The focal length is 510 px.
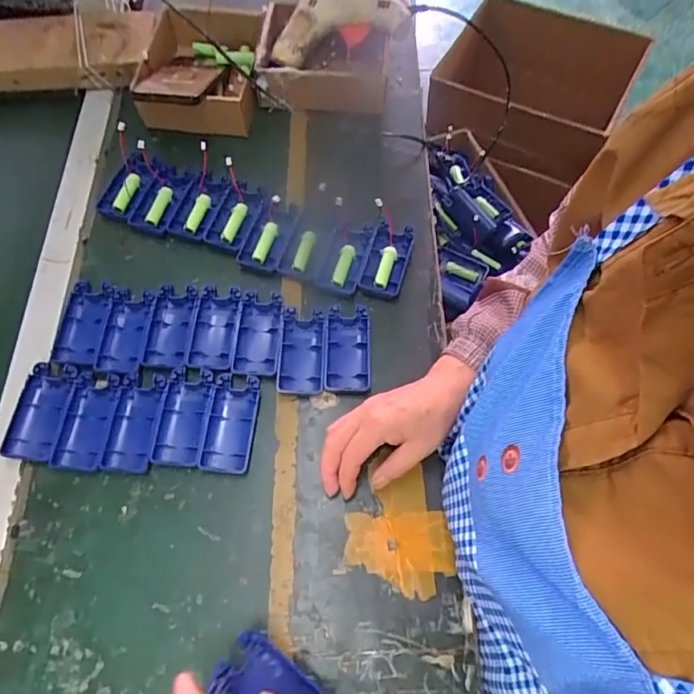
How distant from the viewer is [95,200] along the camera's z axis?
589 mm

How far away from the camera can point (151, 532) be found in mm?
449

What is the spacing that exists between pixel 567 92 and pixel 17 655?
1289 millimetres

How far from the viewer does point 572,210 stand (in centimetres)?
30.8

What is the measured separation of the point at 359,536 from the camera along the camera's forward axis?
45.0cm

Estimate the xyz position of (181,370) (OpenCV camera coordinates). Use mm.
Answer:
(-163, 23, 495)

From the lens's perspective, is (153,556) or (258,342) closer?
(153,556)

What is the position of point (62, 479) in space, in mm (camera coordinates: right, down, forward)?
(-264, 122, 468)

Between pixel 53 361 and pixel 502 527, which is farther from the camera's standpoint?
pixel 53 361

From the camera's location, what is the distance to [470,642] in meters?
0.418

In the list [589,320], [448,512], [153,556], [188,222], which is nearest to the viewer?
[589,320]

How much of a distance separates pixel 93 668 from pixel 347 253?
0.439 metres

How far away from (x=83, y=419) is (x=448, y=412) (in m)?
0.347

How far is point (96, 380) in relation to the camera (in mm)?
504

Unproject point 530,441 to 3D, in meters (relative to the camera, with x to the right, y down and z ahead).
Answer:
(0.106, 0.054, 0.291)

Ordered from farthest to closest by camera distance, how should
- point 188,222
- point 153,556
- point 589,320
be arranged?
point 188,222, point 153,556, point 589,320

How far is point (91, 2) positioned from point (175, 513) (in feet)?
2.064

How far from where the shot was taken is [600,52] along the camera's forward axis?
1121 millimetres

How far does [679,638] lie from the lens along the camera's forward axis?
20.0 centimetres

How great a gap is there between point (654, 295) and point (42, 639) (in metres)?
0.501

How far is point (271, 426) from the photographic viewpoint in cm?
49.5

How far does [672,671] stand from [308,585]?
290 millimetres

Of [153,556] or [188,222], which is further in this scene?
[188,222]
